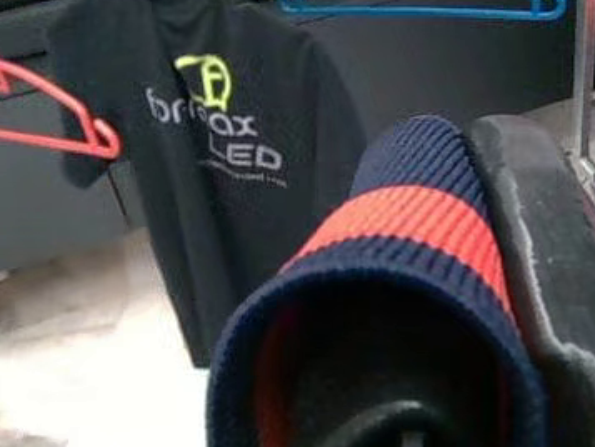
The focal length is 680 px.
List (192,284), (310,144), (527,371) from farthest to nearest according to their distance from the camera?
(192,284)
(310,144)
(527,371)

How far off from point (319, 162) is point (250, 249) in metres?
0.189

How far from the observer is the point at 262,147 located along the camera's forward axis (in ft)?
2.405

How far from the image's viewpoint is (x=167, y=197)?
32.64 inches

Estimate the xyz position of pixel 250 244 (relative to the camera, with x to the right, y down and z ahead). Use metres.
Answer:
(-0.055, 0.024, 0.837)

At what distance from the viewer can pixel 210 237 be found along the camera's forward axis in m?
0.833

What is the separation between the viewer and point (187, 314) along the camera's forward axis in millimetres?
919

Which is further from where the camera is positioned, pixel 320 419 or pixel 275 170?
pixel 275 170

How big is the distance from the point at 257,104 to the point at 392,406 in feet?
2.131

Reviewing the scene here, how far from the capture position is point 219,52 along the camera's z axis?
2.285 ft

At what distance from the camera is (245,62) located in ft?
2.256

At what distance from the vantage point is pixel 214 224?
0.829 metres

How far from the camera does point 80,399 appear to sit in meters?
1.365

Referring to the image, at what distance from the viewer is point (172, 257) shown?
2.868 ft

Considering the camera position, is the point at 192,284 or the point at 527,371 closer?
the point at 527,371

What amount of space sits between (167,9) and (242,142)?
0.157 metres

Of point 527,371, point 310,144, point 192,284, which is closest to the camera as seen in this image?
point 527,371

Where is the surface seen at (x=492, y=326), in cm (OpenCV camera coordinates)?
(2.2, 1.2, 7.6)

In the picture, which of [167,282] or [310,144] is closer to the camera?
[310,144]

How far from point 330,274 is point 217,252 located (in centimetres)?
77.4

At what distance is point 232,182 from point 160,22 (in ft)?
0.633

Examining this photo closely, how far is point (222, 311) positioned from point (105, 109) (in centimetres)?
28.9

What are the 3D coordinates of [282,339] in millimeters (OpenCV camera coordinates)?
(-2, 15, 88)
